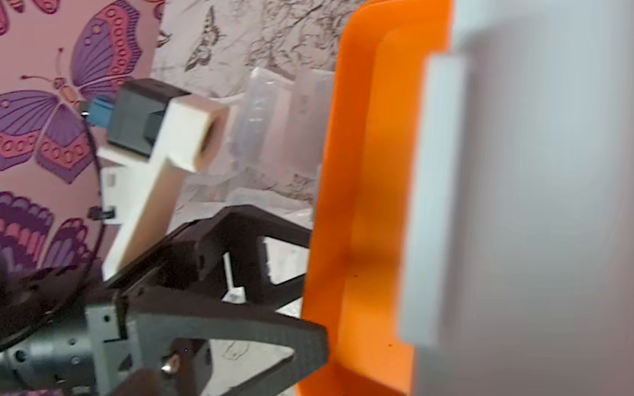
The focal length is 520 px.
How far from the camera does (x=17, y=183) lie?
79.1 cm

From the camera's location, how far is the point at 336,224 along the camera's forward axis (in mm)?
310

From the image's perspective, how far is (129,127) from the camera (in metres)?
0.267

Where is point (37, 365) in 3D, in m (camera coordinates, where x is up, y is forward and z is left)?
(-0.071, 0.293, 0.129)

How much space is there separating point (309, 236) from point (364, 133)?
2.78 inches

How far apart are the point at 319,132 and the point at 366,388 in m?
0.258

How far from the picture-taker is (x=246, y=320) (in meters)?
0.236

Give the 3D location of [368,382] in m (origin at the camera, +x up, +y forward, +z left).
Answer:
(-0.092, 0.303, -0.031)

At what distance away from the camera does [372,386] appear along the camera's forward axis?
0.301 meters

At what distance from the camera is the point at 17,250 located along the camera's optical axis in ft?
2.638

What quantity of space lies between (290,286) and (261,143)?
0.250 metres

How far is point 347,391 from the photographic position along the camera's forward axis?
31.4 centimetres

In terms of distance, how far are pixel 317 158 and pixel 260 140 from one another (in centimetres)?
9.4

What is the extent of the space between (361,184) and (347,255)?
0.128 feet

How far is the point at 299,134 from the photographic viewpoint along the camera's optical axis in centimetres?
53.0

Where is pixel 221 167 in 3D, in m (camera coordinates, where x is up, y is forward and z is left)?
(0.037, 0.626, 0.104)

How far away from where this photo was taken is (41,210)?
2.671 ft
